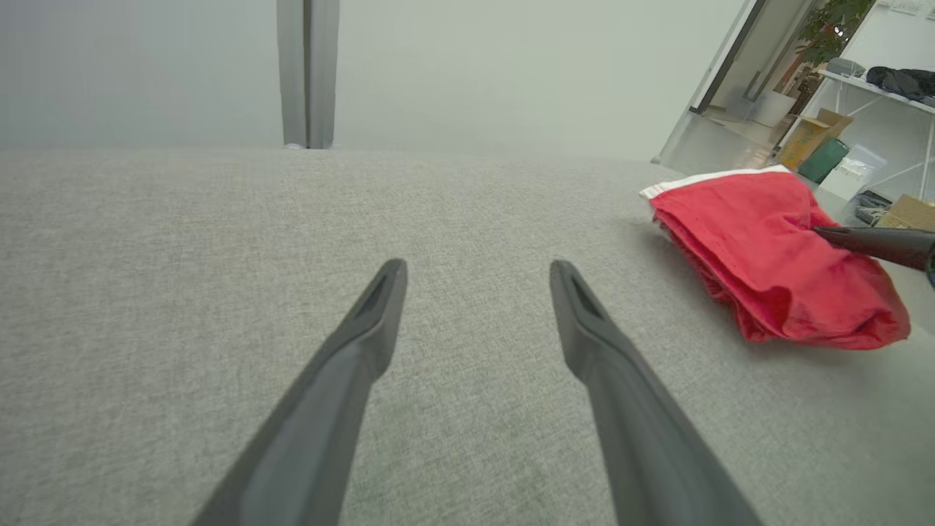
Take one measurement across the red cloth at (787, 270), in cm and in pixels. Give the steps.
Physical span ~ 14.4 cm
Edge pixels: (713, 178), (851, 349)
Span in the image = sqrt((851 - 713)**2 + (349 - 178)**2) = 220 px
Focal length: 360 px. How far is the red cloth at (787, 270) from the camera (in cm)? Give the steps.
Distance = focal length * physical span / span in the image = 360 * 14.4 / 220 = 23.6 cm
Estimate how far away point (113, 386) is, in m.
0.115
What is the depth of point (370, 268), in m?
0.191
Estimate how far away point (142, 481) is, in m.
0.098
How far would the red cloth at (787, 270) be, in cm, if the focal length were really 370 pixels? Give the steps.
Distance = focal length * physical span / span in the image = 370 * 14.4 / 220 = 24.2 cm
